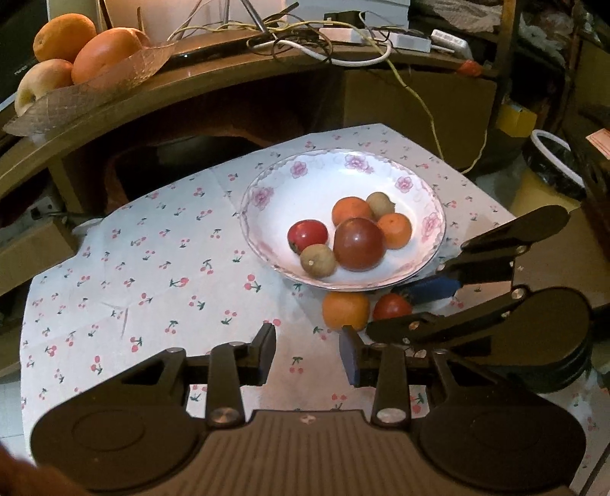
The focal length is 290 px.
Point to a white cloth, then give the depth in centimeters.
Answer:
[152,267], 23.9 centimeters

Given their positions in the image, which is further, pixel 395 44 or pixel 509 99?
pixel 509 99

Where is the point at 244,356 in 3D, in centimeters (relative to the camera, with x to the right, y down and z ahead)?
(-2.5, 3.6, 10.5)

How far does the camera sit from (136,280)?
23.0 cm

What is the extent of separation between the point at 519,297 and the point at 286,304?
0.532 ft

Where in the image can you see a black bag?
[553,168]

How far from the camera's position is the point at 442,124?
460 mm

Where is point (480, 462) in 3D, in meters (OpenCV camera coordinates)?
(0.034, 0.039, 0.038)

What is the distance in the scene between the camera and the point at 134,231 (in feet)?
0.893

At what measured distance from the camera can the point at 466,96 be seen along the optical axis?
0.440 meters

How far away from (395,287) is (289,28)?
17.35 inches

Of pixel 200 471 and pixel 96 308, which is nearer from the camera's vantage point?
pixel 200 471

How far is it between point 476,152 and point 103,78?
73.4 cm

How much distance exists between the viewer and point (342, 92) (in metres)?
0.361

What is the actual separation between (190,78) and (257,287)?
232mm

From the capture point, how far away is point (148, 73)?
224 millimetres

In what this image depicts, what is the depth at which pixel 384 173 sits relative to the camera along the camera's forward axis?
0.930ft

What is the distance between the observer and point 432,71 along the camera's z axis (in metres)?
0.389

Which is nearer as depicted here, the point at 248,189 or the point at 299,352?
the point at 299,352

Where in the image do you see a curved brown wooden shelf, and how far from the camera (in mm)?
[228,76], 258 mm
